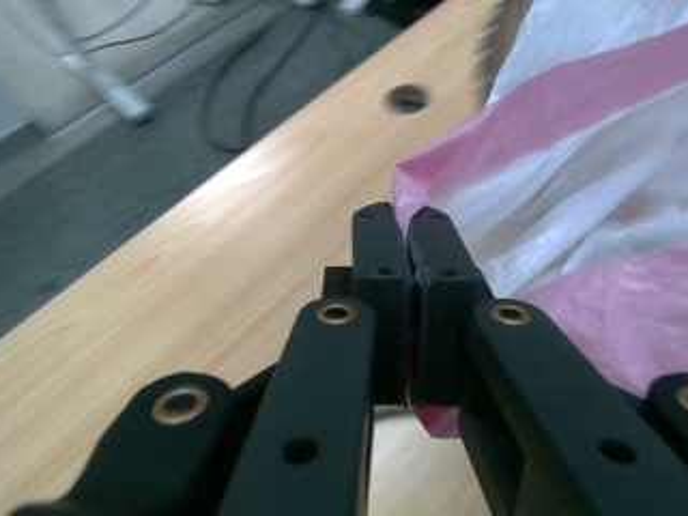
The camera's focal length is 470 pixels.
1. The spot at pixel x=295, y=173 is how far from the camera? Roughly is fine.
49 cm
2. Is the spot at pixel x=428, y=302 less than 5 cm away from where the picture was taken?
No
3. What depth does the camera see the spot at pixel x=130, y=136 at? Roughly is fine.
153 cm
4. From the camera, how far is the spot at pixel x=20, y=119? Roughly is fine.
158 cm
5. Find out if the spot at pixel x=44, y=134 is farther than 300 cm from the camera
No
